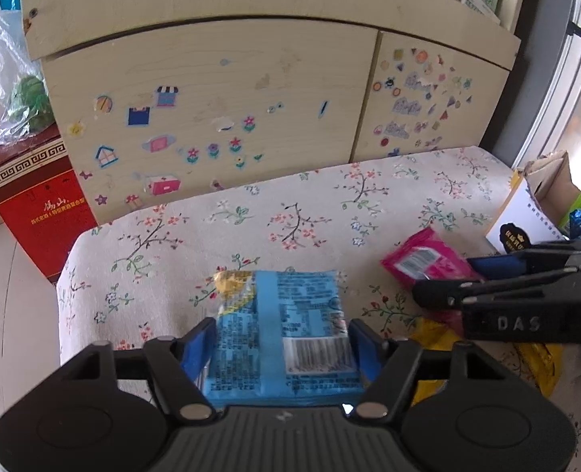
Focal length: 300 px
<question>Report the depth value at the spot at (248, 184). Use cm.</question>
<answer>27.2cm</answer>
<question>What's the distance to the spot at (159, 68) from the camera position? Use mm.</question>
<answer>172mm</answer>
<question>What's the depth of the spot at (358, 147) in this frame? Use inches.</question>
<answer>12.1in</answer>
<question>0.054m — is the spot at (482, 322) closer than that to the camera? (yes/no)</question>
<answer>no</answer>
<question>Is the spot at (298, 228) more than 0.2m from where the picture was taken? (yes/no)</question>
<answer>yes</answer>
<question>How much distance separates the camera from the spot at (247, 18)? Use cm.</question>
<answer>17.2cm</answer>
